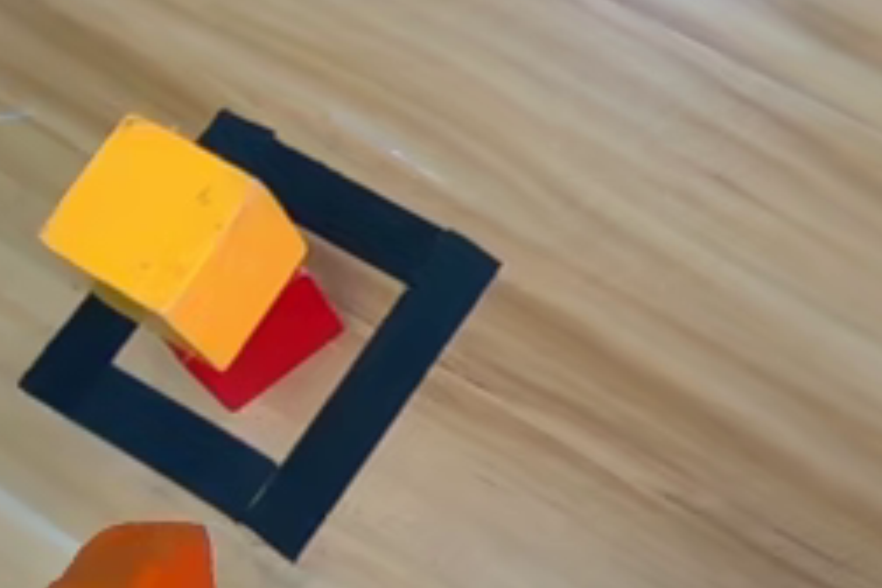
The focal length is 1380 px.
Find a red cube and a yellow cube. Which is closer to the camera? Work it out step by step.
Red cube: at (264, 337), depth ≈ 36.3 cm
Yellow cube: at (169, 225), depth ≈ 31.4 cm
Comparison: 31.4 < 36.3
Closer to the camera: yellow cube
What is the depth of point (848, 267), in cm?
37.7
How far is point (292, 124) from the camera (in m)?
0.41
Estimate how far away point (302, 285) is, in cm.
35.7
